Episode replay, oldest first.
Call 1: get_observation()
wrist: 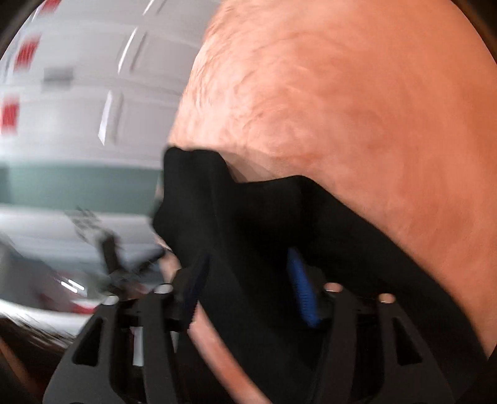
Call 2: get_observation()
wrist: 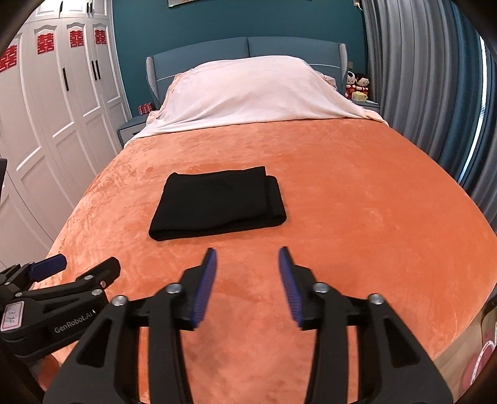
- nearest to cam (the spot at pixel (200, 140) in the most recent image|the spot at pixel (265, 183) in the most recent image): The spot at pixel (265, 183) in the most recent image.
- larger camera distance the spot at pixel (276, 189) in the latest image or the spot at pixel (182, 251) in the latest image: The spot at pixel (276, 189) in the latest image.
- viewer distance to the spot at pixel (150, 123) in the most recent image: 1.257 m.
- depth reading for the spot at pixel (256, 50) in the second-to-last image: 0.213 m.
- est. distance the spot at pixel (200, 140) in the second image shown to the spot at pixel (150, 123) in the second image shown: 0.694 m.
